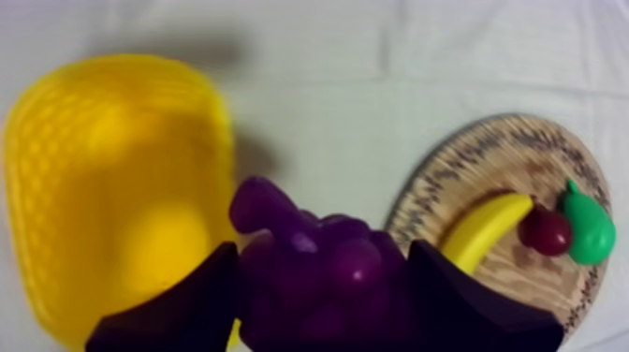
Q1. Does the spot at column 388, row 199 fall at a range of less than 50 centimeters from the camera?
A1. yep

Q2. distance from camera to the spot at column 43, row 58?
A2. 30.5 centimeters

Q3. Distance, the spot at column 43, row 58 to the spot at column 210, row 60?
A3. 20.8 centimeters

